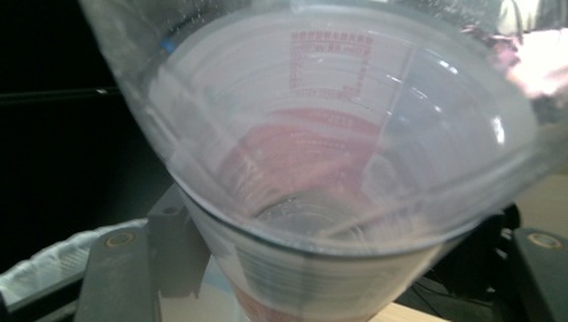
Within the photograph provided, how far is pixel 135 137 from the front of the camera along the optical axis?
1636mm

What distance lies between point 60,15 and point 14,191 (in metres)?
0.76

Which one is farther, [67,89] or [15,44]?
[67,89]

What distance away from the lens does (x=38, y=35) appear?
116.6cm

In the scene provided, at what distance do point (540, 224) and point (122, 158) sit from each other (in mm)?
2055

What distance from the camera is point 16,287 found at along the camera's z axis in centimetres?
23.9

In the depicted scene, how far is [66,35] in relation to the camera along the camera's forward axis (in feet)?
4.15

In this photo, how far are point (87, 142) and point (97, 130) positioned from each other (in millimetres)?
77

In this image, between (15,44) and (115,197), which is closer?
(15,44)

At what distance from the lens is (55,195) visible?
127.8 centimetres

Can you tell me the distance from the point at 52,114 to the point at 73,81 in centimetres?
18.1

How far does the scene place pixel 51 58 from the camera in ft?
4.00

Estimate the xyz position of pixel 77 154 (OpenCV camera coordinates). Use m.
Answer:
(-0.964, -0.026, 1.349)

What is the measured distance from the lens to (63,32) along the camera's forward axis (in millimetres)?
1253

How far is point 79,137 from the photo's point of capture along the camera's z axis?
1.35 meters

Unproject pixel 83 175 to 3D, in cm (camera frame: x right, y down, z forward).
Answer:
(-95.8, 7.0, 138.8)

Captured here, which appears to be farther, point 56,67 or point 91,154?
point 91,154

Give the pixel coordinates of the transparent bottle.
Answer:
(335,167)
